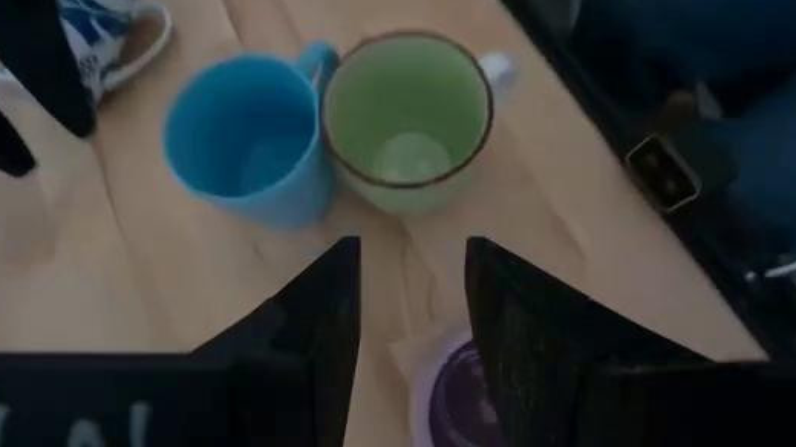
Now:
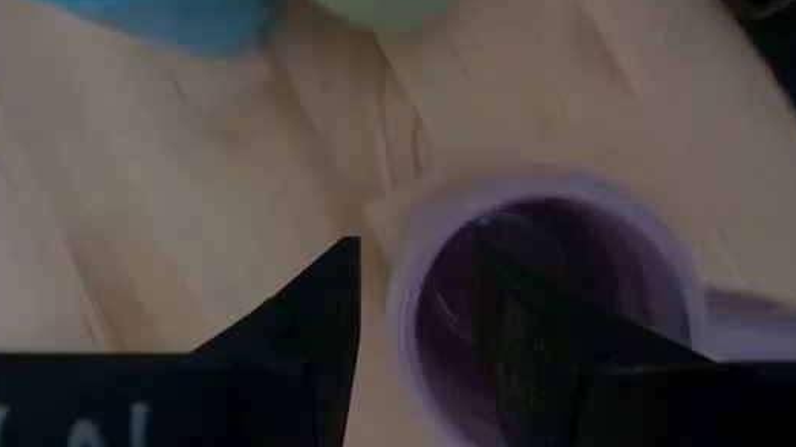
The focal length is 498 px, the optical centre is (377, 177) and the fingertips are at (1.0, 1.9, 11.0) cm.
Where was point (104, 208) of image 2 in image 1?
[186, 324]
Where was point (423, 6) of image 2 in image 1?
[436, 202]
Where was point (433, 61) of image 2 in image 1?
[442, 236]
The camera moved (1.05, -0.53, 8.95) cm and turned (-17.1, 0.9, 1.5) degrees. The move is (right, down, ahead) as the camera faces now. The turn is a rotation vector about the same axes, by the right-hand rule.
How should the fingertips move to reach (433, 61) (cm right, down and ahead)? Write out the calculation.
Match in image 1: (442, 236)
Lens distortion: small
Corrected for the turn = (442, 236) rotated by (17.1, -0.9, -1.5) degrees = (434, 85)
Disparity in y = 85 - 61 = 24 px
Pixels from centre = 85 - 177 = -92 px
Depth = (focal length × move down - pixels from centre × move ahead) / disparity = (498 × (-0.53) - (-92) × 8.95) / 24 = (-263.94 - (-823.4)) / 24 = 559.46 / 24 = 23.3 cm
Right of the camera = (x - centre x) × depth / focal length = (433 - 377) × 23.3 / 498 = 2.6 cm
Down from the camera = (y - centre y) × depth / focal length = (61 - 177) × 23.3 / 498 = -5.4 cm
From the fingertips = (right, down, depth) - fingertips = (2.6, -5.4, 23.3) - (1.0, 1.9, 11.0) = (1.6, -7.3, 12.3) cm
Between the fingers? no
